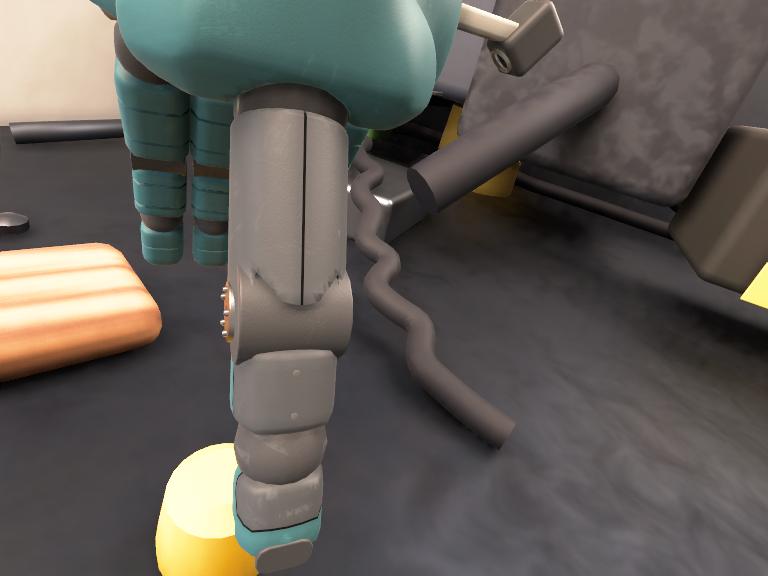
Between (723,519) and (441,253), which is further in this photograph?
(441,253)

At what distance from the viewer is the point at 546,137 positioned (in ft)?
2.084

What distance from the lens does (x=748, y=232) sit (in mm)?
588

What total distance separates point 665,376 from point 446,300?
309mm

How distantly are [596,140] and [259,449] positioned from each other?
817 millimetres

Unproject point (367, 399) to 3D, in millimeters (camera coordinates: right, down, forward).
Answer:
(-16, 106, 402)

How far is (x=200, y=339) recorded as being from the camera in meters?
0.419

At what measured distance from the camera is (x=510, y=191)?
1280 mm

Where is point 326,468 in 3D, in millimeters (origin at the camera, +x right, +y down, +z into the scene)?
(-44, 139, 328)

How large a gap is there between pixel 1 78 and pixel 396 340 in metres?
0.865

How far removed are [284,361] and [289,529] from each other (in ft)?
0.176

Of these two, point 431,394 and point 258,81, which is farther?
point 431,394

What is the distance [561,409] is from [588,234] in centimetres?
79.0

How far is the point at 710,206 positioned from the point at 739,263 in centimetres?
13.3

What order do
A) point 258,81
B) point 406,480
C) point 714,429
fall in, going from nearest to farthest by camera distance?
point 258,81
point 406,480
point 714,429

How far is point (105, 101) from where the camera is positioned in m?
0.940

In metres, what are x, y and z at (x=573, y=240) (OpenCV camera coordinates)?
(0.461, -0.116, 1.033)

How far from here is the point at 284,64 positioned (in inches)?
4.22

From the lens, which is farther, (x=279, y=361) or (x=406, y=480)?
(x=406, y=480)

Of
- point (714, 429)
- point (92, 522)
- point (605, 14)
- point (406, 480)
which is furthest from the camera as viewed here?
point (605, 14)

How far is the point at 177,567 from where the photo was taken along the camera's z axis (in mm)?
229

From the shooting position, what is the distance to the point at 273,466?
123 millimetres

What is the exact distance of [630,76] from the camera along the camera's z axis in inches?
27.73
